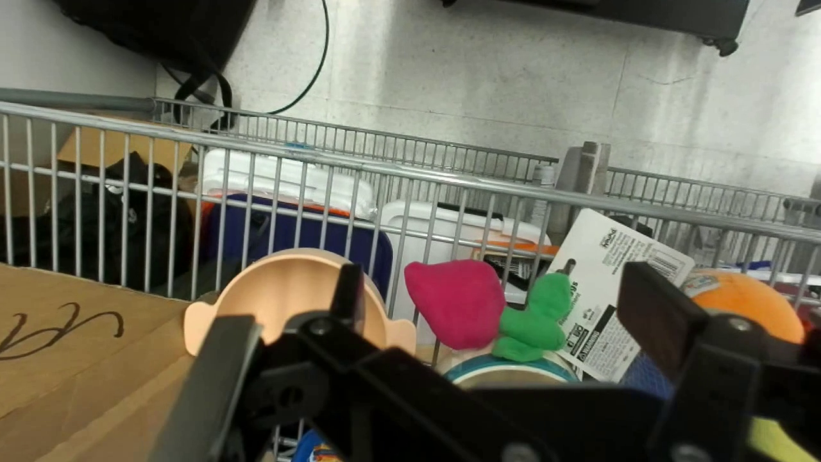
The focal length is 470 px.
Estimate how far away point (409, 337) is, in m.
0.321
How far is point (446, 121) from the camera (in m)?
1.020
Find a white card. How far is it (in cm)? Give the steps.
Position in the image: (603, 308)
Endpoints: (568, 361), (640, 233)
Size in pixels = √((640 − 568)² + (361 − 233)²) = 147 px
Physical size ≈ 10.0 cm
Distance = focal length × physical size ÷ size in pixels = 470 × 10.0 ÷ 147 = 32.0 cm
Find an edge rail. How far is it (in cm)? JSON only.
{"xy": [410, 171], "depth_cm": 34.1}
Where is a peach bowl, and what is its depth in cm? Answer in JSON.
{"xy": [276, 289], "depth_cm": 34.8}
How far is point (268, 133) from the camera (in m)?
1.025
